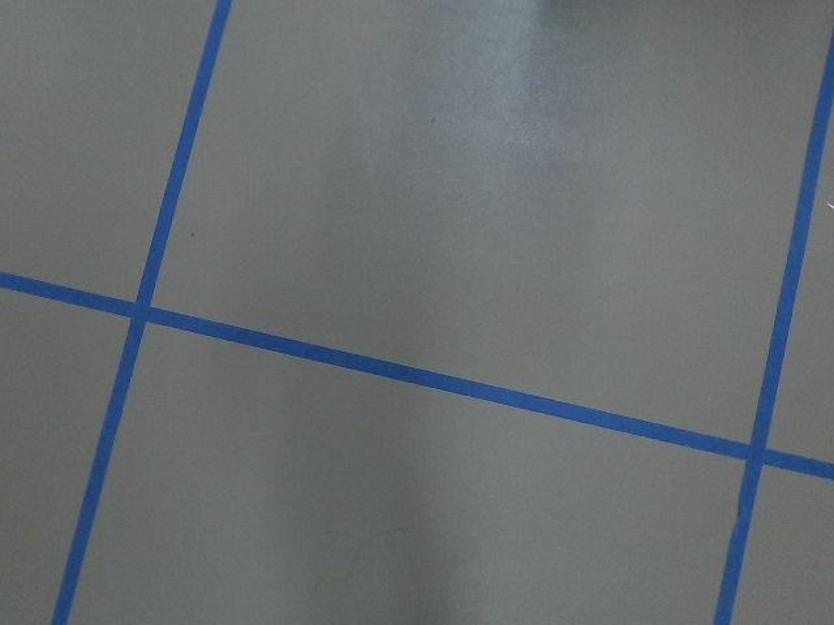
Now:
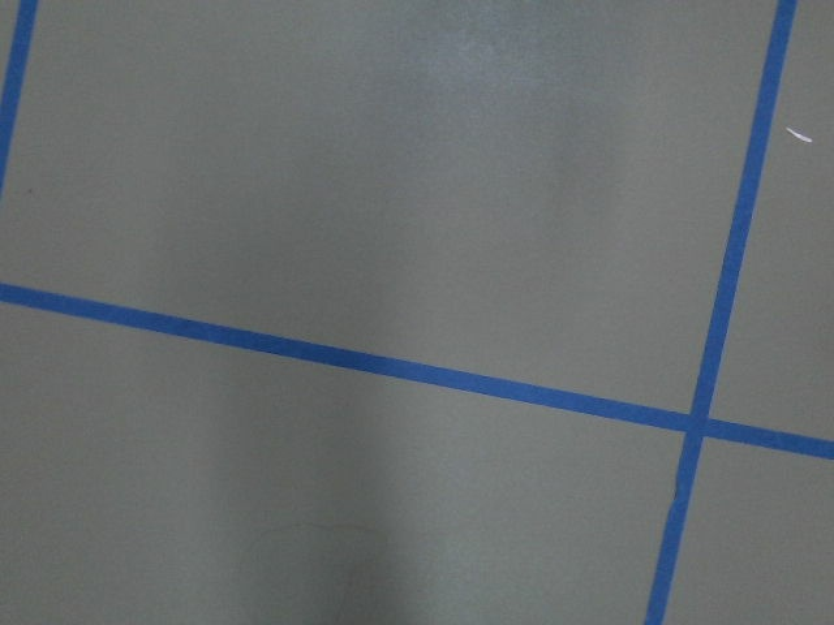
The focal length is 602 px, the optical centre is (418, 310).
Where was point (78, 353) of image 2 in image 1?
[223, 372]
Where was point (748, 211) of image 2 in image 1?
[796, 271]
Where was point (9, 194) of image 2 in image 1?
[175, 237]
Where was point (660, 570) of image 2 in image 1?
[725, 586]
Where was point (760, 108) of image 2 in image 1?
[804, 186]
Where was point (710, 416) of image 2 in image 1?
[769, 447]
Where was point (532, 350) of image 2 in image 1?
[611, 383]
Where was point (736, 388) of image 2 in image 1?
[790, 423]
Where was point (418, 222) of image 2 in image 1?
[516, 270]
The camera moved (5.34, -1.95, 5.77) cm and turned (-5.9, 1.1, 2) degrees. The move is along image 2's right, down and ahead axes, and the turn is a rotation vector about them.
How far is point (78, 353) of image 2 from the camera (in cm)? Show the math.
Match in image 1: (223, 372)
Lens distortion: small
Corrected for the turn = (223, 372) rotated by (5.9, -1.1, -2) degrees = (213, 317)
Shift in x = 213 − 78 = 135 px
Pixels from centre = 213 − 418 = -205 px
Depth = (focal length × move right − pixels from centre × move ahead) ÷ shift = (602 × 5.34 − (-205) × 5.77) ÷ 135 = (3214.68 − (-1182.85)) ÷ 135 = 4397.53 ÷ 135 = 32.6 cm
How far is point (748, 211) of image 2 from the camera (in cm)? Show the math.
Match in image 1: (796, 271)
Lens distortion: small
Corrected for the turn = (796, 271) rotated by (5.9, -1.1, -2) degrees = (782, 196)
Shift in x = 782 − 748 = 34 px
Pixels from centre = 782 − 418 = 364 px
Depth = (focal length × move right − pixels from centre × move ahead) ÷ shift = (602 × 5.34 − 364 × 5.77) ÷ 34 = (3214.68 − 2100.28) ÷ 34 = 1114.4 ÷ 34 = 32.8 cm
